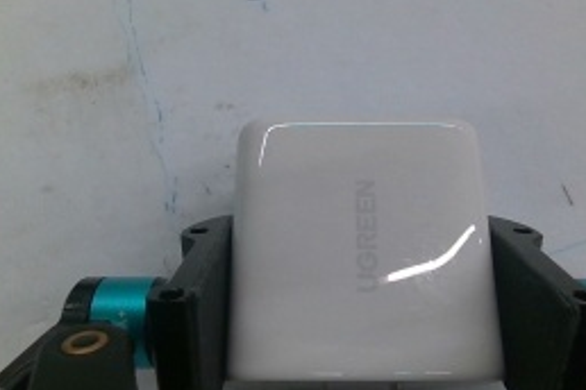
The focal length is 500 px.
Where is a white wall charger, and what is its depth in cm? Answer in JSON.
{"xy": [362, 284], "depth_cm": 7.6}
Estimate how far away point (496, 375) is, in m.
0.076
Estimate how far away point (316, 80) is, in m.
0.130
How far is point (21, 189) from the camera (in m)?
0.120
